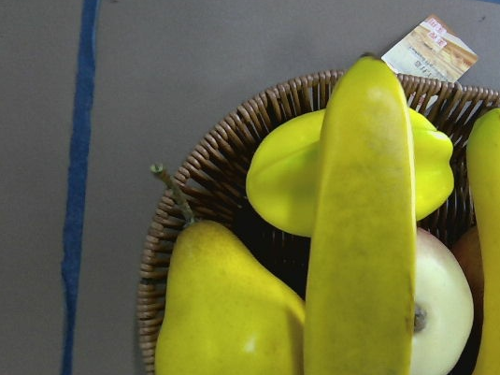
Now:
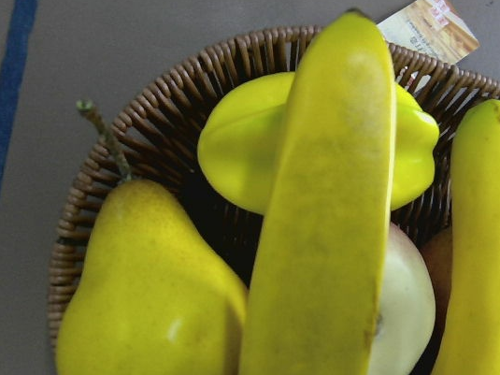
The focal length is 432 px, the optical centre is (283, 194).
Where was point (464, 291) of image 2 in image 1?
[495, 281]
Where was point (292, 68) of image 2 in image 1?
[315, 108]
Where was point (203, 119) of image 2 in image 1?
[246, 162]
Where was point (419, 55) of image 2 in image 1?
[424, 80]
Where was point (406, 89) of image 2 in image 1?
[417, 110]
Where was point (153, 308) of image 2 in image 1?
[234, 326]
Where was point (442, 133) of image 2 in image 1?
[456, 142]
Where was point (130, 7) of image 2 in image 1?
[170, 75]
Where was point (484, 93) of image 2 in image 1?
[488, 103]
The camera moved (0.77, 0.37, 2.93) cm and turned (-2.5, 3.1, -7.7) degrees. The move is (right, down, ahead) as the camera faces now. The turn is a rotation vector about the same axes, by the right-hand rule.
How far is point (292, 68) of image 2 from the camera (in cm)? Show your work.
In image 1: (315, 108)
Lens distortion: small
With the camera's turn undone = (315, 108) rotated by (2.5, -3.1, 7.7) degrees = (304, 92)
Disparity in y = 92 - 68 = 24 px
Pixels from centre = 92 - 194 = -102 px
Depth = (focal length * move down - pixels from centre * move ahead) / disparity = (432 * 0.37 - (-102) * 2.93) / 24 = (159.84 - (-298.86)) / 24 = 458.7 / 24 = 19.1 cm
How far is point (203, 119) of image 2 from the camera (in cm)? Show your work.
In image 1: (246, 162)
Lens distortion: small
With the camera's turn undone = (246, 162) rotated by (2.5, -3.1, 7.7) degrees = (228, 136)
Disparity in x = 228 - 203 = 25 px
Pixels from centre = 228 - 283 = -55 px
Depth = (focal length * move right - pixels from centre * move ahead) / disparity = (432 * 0.77 - (-55) * 2.93) / 25 = (332.64 - (-161.15)) / 25 = 493.79 / 25 = 19.8 cm
